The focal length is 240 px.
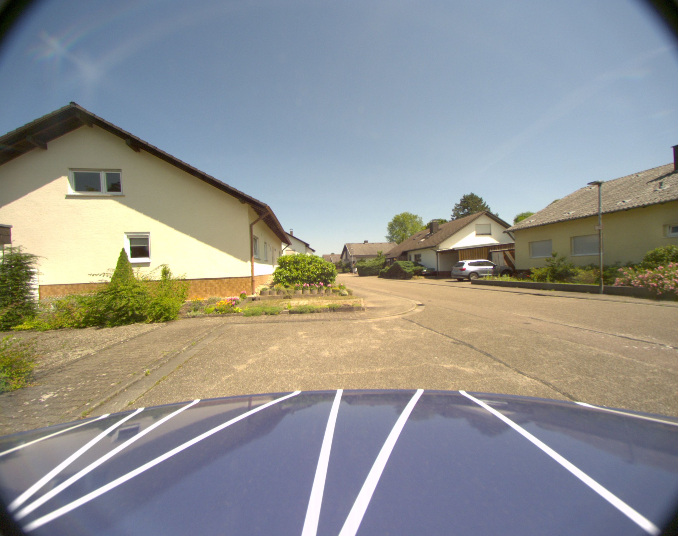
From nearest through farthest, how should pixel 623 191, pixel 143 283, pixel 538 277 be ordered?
pixel 143 283 < pixel 538 277 < pixel 623 191

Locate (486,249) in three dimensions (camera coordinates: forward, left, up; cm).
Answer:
(2206, -1357, 193)

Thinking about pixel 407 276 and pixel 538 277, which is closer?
pixel 538 277

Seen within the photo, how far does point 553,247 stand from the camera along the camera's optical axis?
16.1 metres

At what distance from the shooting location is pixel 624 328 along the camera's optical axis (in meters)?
6.02

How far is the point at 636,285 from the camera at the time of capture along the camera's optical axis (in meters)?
9.47

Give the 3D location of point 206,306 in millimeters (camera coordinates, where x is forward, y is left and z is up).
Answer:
(9564, 5372, -1420)

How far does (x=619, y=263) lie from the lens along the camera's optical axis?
12814 mm

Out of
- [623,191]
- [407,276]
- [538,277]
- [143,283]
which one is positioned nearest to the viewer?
[143,283]

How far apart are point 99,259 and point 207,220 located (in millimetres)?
4541

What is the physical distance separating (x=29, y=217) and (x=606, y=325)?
2006cm

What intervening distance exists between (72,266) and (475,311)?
16.1 metres

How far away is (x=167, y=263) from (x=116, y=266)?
196 centimetres

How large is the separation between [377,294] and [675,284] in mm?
11702

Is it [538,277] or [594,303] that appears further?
[538,277]

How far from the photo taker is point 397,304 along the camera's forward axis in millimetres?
10863

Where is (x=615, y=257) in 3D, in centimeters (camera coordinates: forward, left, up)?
(1295, -1499, 69)

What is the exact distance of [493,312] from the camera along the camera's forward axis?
839cm

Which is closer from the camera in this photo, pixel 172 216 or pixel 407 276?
pixel 172 216

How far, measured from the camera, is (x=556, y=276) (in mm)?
13435

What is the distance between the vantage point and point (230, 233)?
415 inches

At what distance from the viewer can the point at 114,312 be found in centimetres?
651

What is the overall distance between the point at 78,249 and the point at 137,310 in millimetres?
5814
